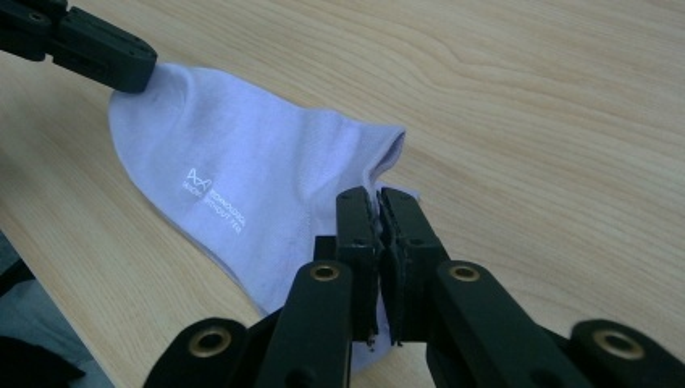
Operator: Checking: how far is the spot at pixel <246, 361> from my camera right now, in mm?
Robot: 54 millimeters
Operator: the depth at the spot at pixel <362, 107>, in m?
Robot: 0.210 meters
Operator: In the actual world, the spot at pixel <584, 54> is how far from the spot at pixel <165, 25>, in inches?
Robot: 11.9 inches
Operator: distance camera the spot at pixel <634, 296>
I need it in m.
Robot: 0.141 meters
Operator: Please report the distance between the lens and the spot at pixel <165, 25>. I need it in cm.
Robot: 28.2 centimeters
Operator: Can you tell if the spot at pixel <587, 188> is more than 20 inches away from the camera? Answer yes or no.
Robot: no
